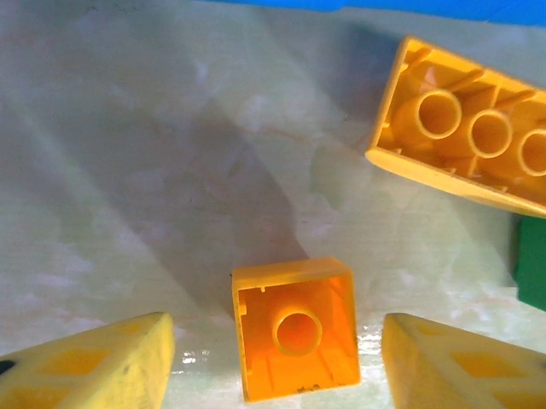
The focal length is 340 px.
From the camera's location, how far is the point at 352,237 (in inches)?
4.36

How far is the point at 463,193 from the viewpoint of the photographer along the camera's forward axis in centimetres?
10.2

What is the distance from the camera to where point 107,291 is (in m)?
0.103

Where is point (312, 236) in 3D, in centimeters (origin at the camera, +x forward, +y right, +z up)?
(10.9, 1.3, -1.0)

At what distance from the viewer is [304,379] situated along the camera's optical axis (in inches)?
3.65

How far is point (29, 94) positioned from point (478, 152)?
0.422ft

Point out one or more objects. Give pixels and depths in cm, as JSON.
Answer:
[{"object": "long orange-yellow lego", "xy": [465, 128], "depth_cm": 9.0}, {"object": "small square orange-yellow lego", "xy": [294, 328], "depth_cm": 9.6}]

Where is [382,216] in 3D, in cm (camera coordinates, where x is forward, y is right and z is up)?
(11.1, 3.6, -0.4)

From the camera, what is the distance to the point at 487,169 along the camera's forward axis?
0.313ft

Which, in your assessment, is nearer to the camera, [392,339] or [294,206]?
[392,339]

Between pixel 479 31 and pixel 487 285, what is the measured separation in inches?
3.43

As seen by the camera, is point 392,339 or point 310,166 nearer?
point 392,339

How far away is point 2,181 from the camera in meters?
0.098

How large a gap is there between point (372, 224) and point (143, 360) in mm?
77

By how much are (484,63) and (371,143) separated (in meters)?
0.060

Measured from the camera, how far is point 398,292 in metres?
0.114

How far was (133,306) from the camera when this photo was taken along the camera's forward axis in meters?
0.104
